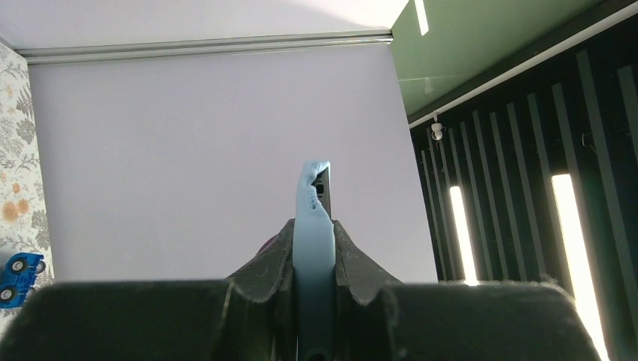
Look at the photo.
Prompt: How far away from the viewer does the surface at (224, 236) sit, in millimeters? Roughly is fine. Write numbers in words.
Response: eight hundred thirty-one millimetres

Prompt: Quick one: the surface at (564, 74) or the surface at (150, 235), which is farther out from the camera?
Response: the surface at (564, 74)

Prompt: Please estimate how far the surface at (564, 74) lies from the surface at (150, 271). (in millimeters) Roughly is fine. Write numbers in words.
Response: two thousand eight millimetres

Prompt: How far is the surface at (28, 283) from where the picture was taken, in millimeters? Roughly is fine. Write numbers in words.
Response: five hundred ninety millimetres

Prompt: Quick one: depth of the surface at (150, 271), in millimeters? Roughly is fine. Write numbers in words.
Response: seven hundred eighty-eight millimetres

